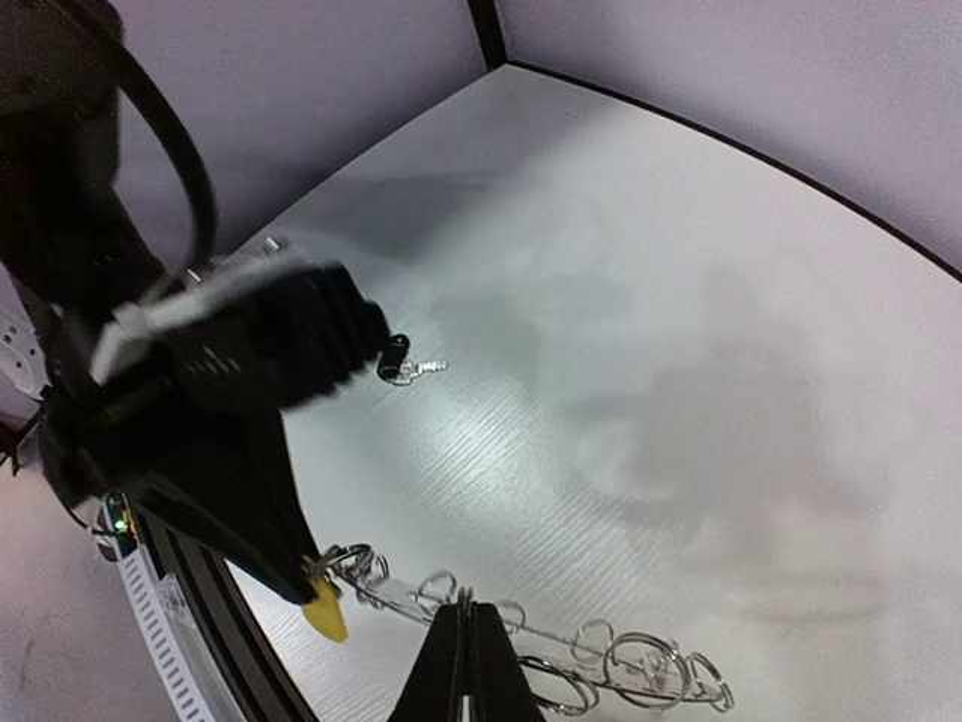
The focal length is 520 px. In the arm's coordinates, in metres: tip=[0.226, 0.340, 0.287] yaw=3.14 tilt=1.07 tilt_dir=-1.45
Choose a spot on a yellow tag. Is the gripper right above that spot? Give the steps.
Yellow tag: at (322, 612)
Spot straight below the gripper: (558, 657)
Offset right in the picture ≈ -0.074 m
Offset up in the picture ≈ 0.010 m
Picture right, in the arm's axes = (cos(yaw), sin(yaw)) = (cos(3.14), sin(3.14)) = (-1.000, 0.002)
Picture up, in the arm's axes = (-sin(yaw), cos(yaw)) = (-0.002, -1.000)
Move = offset right × picture right + offset up × picture up = -0.074 × (-1.000, 0.002) + 0.010 × (-0.002, -1.000) = (0.074, -0.010) m
Goal = tip + move = (0.226, 0.340) + (0.074, -0.010) = (0.300, 0.330) m
Length of the move = √(0.074² + (-0.010)²) = 0.075 m
Lined up (within 0.02 m)? 0.075 ≥ 0.02, so no
